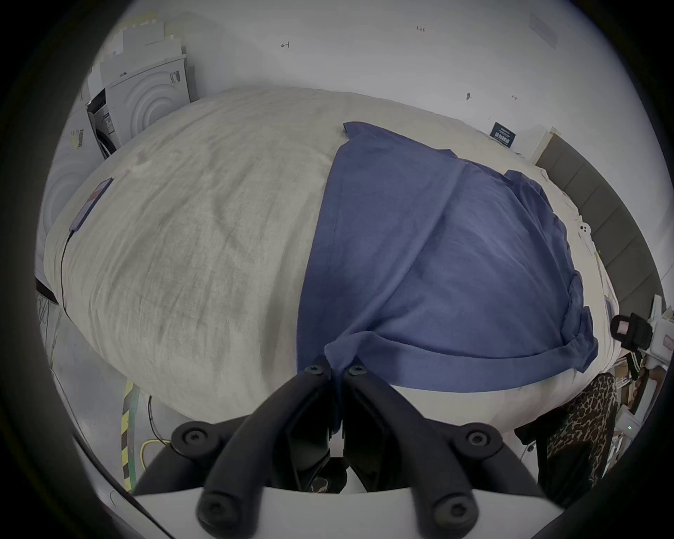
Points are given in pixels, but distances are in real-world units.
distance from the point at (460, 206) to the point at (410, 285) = 7 inches
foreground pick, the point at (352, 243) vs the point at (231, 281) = the point at (231, 281)
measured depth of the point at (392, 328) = 6 inches
